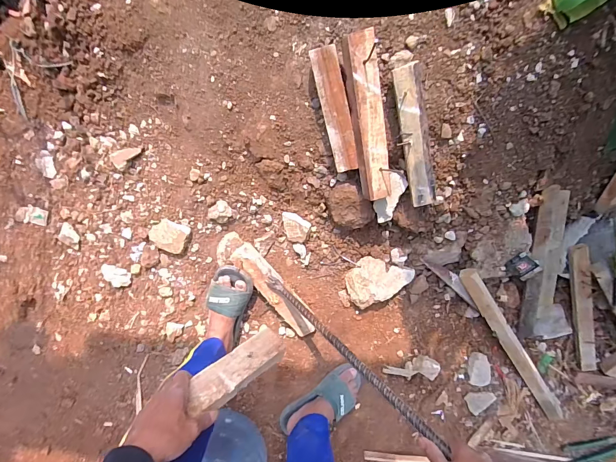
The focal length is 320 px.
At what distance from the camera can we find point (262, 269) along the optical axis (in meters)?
0.823

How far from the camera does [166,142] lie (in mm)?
839

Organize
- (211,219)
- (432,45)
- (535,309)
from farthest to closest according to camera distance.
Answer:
(535,309), (211,219), (432,45)

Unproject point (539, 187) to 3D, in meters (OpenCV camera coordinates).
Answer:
(0.593, -0.113, 0.828)

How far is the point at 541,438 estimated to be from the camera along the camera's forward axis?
1049mm

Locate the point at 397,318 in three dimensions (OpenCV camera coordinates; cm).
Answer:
(27.3, 26.8, 98.8)

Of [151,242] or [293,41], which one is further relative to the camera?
[151,242]

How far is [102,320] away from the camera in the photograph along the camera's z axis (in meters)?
0.917

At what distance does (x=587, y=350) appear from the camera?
3.229ft

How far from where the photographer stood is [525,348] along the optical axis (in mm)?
1005

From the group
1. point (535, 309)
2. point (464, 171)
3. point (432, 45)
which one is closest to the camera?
point (432, 45)

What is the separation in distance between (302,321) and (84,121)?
788mm

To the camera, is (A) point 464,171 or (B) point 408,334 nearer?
(A) point 464,171

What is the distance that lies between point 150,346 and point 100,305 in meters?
0.184

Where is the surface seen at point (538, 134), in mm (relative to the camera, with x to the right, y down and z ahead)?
(523, -219, 732)

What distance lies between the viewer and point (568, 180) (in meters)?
0.858

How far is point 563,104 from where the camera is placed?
70.4 centimetres

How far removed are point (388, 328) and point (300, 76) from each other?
0.747 metres

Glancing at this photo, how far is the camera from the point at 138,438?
0.398 metres

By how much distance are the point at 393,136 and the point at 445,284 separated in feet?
1.617

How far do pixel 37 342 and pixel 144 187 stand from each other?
558 millimetres

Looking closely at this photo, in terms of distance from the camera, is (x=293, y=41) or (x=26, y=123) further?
(x=26, y=123)

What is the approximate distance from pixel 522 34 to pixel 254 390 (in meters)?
1.078
